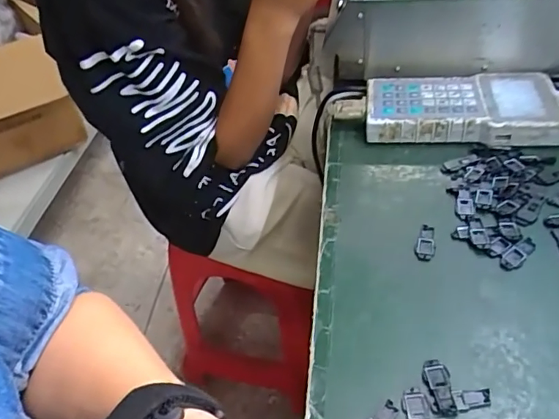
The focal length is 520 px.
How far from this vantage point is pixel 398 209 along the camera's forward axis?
0.482 m

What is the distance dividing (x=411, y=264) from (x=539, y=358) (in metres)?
0.120

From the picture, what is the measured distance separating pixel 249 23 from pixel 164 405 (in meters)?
0.486

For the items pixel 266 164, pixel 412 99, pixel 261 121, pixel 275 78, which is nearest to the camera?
pixel 412 99

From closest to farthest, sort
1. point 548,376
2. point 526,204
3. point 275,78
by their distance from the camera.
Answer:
point 548,376 < point 526,204 < point 275,78

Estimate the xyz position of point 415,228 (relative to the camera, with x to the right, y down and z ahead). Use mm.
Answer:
(122, 17, 459)

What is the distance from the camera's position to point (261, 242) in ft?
2.537

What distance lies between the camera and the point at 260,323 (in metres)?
1.275

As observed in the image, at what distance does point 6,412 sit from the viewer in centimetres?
20.5

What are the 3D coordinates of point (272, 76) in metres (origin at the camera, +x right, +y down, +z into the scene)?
(-0.009, -0.162, 0.635)

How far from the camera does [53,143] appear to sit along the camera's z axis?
1.423m

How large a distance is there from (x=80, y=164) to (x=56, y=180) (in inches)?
8.07

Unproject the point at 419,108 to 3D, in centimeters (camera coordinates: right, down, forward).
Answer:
(15.2, -11.0, 55.9)

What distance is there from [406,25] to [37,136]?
1144 millimetres

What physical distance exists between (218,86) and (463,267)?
39.9 centimetres

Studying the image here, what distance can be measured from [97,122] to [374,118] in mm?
373

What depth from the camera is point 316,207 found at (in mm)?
777

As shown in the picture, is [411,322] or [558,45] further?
[558,45]

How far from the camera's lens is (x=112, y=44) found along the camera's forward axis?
592 mm

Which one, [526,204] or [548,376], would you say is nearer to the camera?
[548,376]

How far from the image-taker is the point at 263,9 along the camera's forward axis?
625 mm

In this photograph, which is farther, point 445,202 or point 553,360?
point 445,202

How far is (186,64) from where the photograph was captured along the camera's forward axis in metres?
0.631
